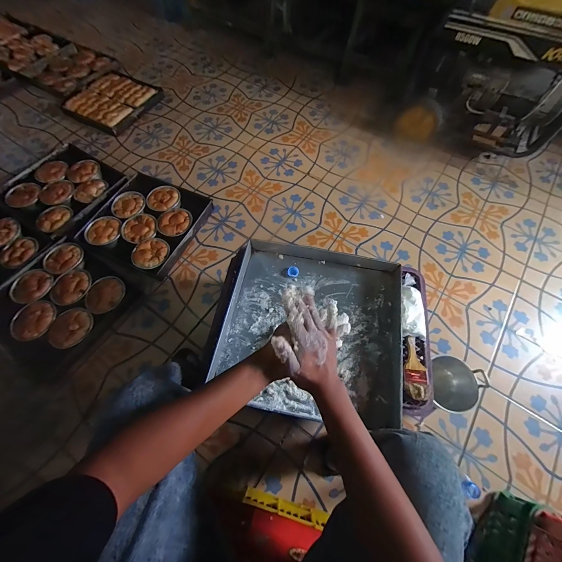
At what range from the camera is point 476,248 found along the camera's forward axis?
3.776 ft

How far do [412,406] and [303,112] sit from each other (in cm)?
165.3

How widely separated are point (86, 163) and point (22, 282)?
0.64 meters

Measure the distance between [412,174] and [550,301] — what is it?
0.82m

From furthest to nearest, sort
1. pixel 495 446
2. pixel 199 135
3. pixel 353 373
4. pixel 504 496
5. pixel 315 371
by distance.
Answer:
1. pixel 199 135
2. pixel 495 446
3. pixel 504 496
4. pixel 353 373
5. pixel 315 371

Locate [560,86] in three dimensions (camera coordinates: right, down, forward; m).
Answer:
(1.231, -0.858, 1.105)

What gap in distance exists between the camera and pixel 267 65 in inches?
68.64

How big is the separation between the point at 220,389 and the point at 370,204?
3.715ft

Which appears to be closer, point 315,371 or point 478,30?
point 315,371

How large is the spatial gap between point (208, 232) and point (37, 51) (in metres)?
1.74

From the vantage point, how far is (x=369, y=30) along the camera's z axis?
143.7 cm

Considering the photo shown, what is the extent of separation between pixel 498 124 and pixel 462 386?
1258 millimetres

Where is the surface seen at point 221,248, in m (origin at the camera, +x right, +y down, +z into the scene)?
(-0.272, -0.148, 1.139)

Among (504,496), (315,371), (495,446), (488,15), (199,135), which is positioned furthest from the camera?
(199,135)

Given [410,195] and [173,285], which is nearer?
[173,285]

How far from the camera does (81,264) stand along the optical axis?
1.08 metres

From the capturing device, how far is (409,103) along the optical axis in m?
1.37

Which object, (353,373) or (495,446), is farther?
(495,446)

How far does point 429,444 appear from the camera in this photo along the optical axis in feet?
1.28

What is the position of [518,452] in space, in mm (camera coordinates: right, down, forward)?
(762, 551, 804)

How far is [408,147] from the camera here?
4.685 ft

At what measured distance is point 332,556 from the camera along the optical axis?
0.38 m

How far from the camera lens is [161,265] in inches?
41.18
